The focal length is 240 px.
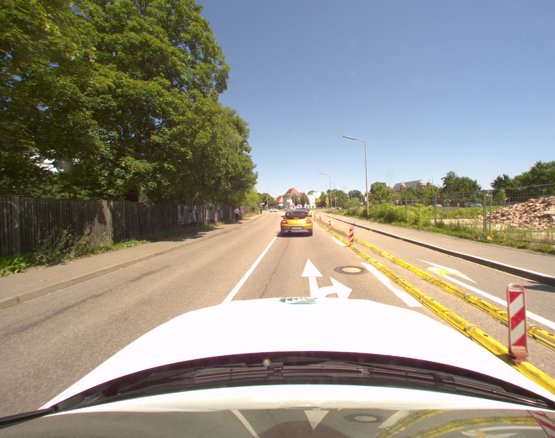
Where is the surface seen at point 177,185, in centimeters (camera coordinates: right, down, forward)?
(-491, -168, 1201)

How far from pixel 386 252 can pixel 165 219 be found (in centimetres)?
1232

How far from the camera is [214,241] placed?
1274 centimetres

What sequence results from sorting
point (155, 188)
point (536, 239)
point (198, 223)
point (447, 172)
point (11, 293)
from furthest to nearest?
point (447, 172) > point (198, 223) > point (155, 188) > point (536, 239) > point (11, 293)

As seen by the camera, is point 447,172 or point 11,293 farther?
point 447,172

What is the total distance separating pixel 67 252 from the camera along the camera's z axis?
28.1 ft

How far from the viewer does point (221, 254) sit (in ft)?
28.7

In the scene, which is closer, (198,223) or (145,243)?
(145,243)

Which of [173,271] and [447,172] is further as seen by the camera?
[447,172]

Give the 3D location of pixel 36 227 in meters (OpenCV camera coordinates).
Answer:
(-7.25, 0.23, 7.73)

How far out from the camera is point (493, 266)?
5.68m

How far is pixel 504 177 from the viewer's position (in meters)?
72.3

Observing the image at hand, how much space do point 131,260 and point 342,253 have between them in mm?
6747

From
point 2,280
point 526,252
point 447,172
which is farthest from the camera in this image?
point 447,172

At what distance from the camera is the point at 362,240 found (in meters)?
10.5

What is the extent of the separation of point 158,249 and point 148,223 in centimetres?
409

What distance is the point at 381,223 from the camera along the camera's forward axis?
19405mm

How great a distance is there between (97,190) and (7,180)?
447cm

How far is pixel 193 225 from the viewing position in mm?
18168

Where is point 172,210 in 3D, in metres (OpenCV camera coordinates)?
(-6.48, -0.55, 15.15)

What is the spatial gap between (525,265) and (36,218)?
1345 centimetres

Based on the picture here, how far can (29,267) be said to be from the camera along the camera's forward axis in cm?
675

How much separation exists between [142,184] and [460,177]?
251 ft
